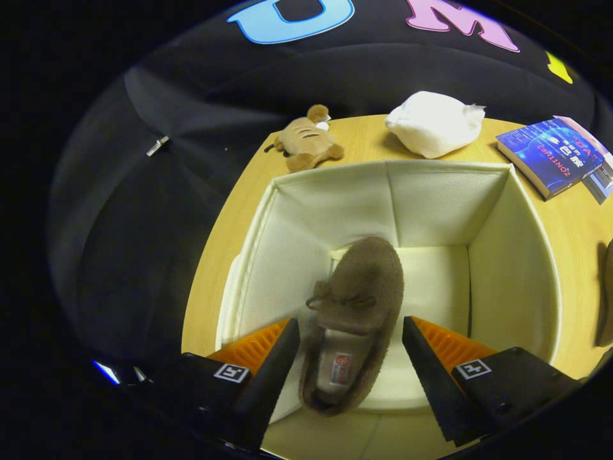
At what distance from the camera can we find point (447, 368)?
0.058m

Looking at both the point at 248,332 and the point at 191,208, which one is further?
the point at 191,208

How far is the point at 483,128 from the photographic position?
30.8 centimetres

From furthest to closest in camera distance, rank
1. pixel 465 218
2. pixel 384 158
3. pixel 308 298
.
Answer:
pixel 384 158 > pixel 308 298 > pixel 465 218

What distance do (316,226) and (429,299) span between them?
6.59 inches

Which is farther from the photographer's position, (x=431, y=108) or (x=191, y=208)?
(x=191, y=208)

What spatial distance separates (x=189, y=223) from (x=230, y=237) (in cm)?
44.3

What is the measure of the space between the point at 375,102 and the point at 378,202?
1.690 ft

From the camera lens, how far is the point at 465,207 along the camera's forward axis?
0.146m

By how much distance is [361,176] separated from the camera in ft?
0.510

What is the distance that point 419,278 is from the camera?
8.73 inches

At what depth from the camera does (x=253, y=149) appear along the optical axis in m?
0.790

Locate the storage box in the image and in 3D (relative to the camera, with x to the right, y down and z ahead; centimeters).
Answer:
[436,285], at (15.2, 7.8, 20.7)

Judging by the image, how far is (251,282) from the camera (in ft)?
0.485

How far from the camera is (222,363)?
74mm

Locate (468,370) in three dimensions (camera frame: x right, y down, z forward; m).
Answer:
(0.060, 0.067, 0.046)

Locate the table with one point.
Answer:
(579, 264)

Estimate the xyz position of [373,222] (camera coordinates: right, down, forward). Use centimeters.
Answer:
(6.9, -1.0, 21.1)

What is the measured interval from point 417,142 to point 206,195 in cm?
80.0
